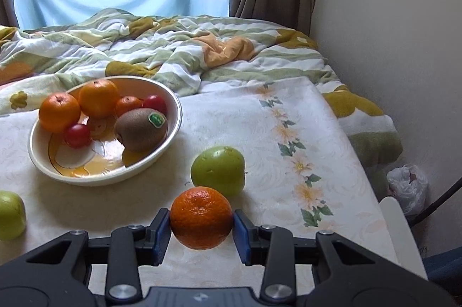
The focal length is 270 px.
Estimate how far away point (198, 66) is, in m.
0.769
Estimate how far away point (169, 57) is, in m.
0.763
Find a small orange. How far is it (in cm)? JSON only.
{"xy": [200, 213], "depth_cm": 12.1}
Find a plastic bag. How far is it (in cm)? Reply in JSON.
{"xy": [407, 181], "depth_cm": 58.2}
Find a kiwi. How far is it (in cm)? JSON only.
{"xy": [139, 129], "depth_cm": 27.7}
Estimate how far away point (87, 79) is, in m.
0.714
